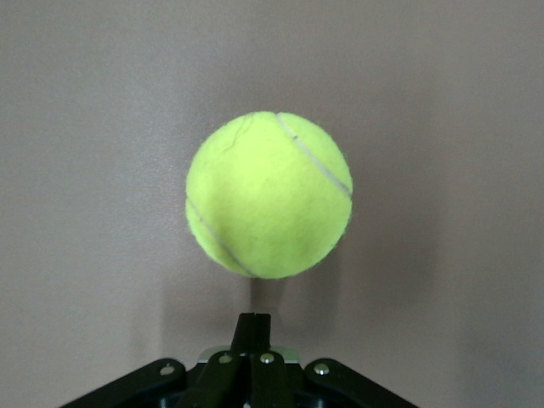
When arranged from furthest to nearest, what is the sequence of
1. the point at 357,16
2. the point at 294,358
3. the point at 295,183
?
the point at 357,16, the point at 294,358, the point at 295,183

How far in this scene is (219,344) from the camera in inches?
6.50

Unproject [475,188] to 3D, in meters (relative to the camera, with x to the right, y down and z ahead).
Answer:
(0.105, -0.010, 0.171)

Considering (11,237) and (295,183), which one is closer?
(295,183)

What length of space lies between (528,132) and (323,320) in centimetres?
14.6

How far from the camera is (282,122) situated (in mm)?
115

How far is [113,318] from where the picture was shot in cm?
16.0

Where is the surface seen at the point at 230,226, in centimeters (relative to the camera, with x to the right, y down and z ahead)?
(-1.5, 0.6, 11.3)

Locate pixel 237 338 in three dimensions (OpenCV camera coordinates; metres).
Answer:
(-0.015, 0.054, 0.136)

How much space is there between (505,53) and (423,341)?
15.5 centimetres

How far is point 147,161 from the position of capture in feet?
0.513

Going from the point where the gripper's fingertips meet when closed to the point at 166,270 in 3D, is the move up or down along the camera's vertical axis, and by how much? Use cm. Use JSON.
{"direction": "up", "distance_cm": 3.1}

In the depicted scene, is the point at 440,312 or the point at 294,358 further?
the point at 440,312

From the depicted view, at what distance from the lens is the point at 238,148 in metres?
0.112

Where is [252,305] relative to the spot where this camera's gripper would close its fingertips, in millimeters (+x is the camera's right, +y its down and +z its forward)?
(-1, -13, 1)

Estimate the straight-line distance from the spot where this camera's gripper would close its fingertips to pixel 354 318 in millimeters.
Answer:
52

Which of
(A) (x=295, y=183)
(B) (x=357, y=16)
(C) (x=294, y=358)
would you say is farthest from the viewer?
(B) (x=357, y=16)

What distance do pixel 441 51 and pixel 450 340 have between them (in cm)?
15.1

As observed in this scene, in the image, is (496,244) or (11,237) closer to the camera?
(11,237)

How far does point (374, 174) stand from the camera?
0.545 feet

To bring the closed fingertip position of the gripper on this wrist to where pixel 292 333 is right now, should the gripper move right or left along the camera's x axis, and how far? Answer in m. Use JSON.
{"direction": "right", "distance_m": 0.020}

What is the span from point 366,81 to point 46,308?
7.53 inches

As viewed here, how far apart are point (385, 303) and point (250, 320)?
0.071 m

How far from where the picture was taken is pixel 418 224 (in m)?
0.170

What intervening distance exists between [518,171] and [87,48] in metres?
0.223

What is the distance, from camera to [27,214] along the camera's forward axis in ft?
0.503

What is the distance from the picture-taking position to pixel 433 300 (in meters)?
0.173
